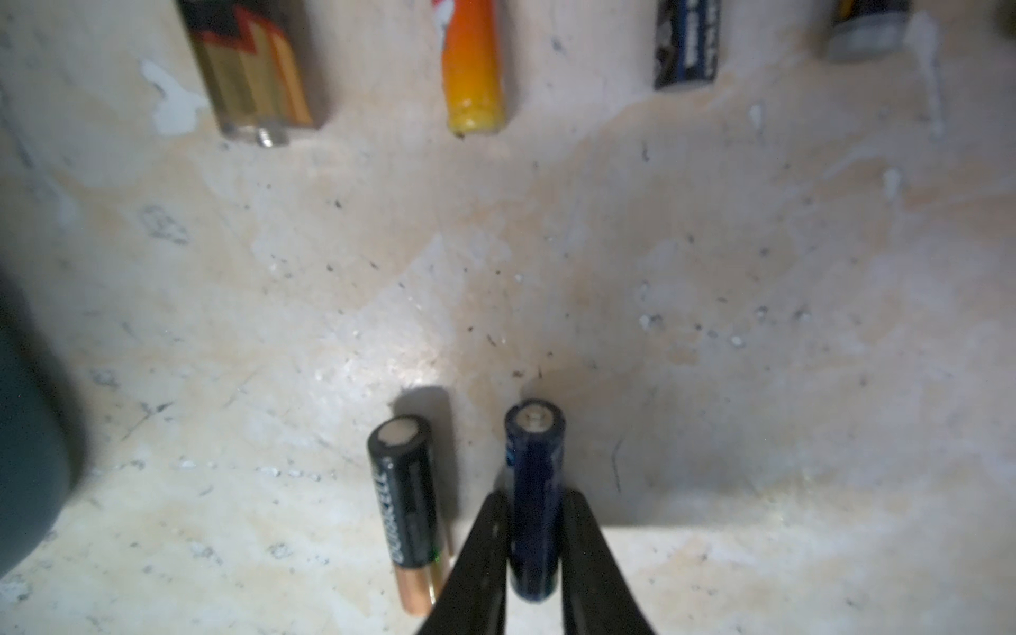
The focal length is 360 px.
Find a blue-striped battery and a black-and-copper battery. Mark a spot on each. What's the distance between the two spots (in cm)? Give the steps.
Blue-striped battery: at (534, 422), depth ~ 7.7 cm
Black-and-copper battery: at (400, 453), depth ~ 7.6 cm
Offset in the image plane ~ 2.9 cm
Depth offset = 7.7 - 7.6 = 0.1 cm
Straight-line distance = sqrt(offset in the image plane**2 + depth offset**2) = sqrt(2.9**2 + 0.1**2) = 2.9 cm
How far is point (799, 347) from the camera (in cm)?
7.9
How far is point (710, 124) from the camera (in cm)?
6.5
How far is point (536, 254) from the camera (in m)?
0.074
